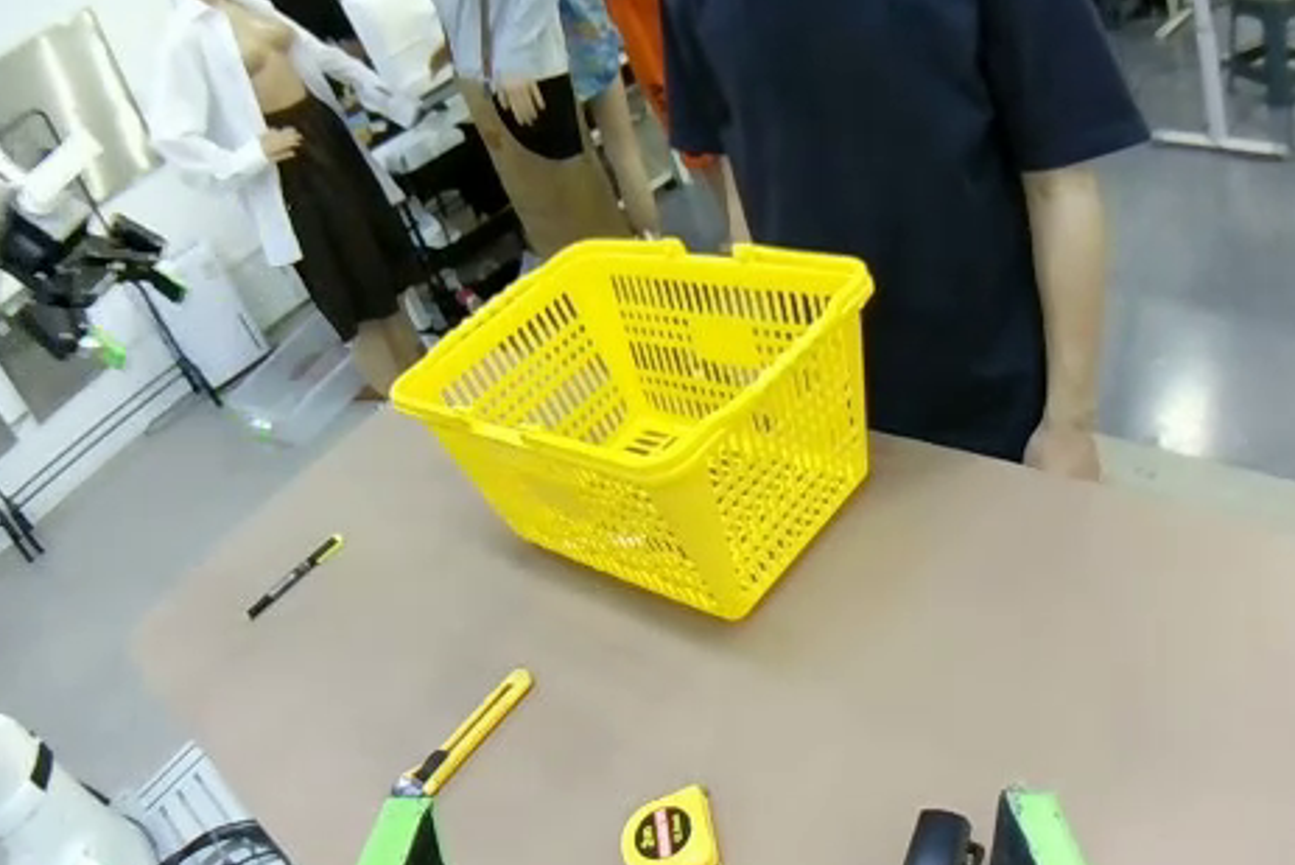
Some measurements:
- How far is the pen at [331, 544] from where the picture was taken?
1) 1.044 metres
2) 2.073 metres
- 1)
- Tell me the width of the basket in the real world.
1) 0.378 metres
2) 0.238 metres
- 1)
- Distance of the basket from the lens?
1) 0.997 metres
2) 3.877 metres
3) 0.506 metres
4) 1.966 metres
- 1)
